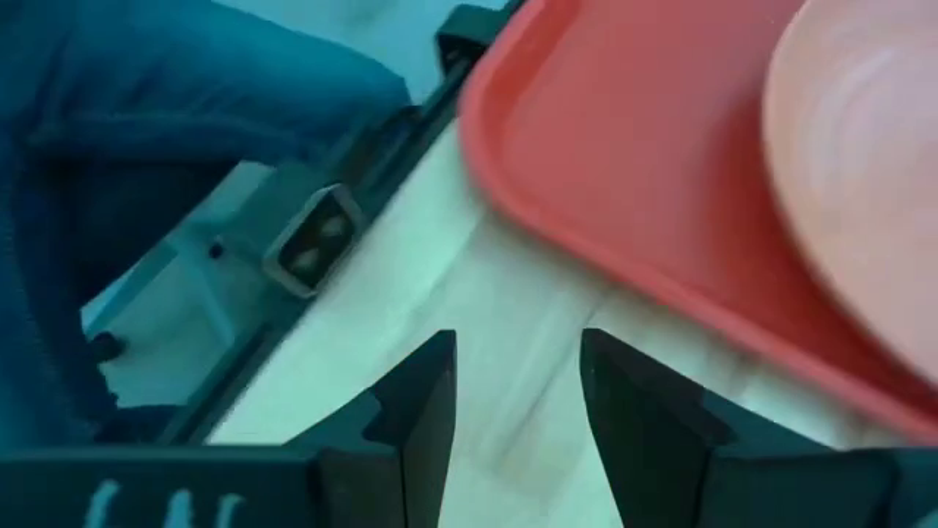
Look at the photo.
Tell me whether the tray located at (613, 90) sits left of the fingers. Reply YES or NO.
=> NO
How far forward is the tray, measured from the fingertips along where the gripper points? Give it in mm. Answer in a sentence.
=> The axial distance from the jaws to the tray is 169mm.
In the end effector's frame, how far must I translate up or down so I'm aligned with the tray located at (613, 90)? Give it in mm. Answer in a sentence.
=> For the arm to point straight at the tray located at (613, 90), its up/down shift in the end effector's frame is 55mm up.
